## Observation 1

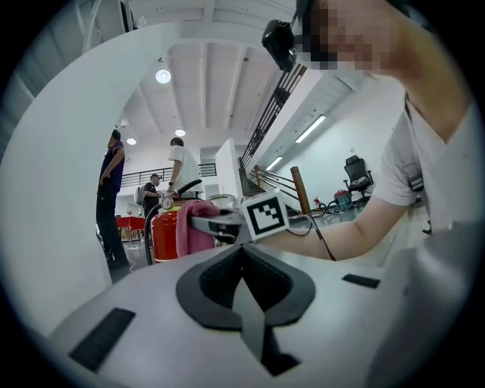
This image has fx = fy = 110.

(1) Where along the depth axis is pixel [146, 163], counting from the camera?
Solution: 5.51 m
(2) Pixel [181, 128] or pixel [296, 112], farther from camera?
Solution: pixel [181, 128]
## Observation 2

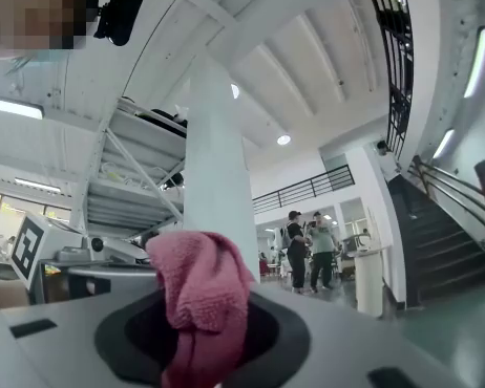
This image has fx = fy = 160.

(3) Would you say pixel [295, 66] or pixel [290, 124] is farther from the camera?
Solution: pixel [290, 124]
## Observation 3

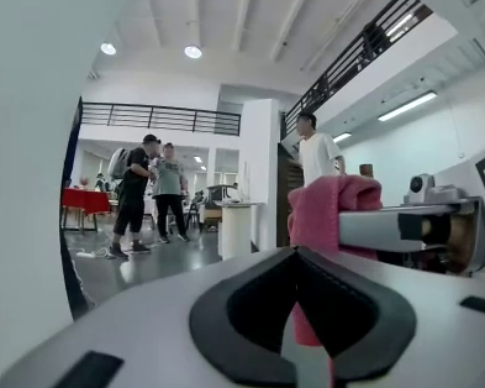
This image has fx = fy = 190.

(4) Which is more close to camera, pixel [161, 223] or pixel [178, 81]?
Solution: pixel [161, 223]
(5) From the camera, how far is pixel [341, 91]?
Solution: 2.69 m
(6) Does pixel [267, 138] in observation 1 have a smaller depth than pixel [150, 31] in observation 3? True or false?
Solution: true
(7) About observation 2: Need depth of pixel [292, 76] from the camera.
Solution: 4.87 m
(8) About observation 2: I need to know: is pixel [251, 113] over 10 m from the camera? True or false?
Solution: false
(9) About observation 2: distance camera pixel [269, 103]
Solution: 5.84 m
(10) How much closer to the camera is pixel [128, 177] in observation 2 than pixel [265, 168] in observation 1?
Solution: 4.25 m
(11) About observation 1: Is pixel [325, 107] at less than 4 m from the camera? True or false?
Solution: true
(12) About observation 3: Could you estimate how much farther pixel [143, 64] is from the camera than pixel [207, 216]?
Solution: 3.30 m
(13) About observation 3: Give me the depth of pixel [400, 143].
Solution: 2.67 m
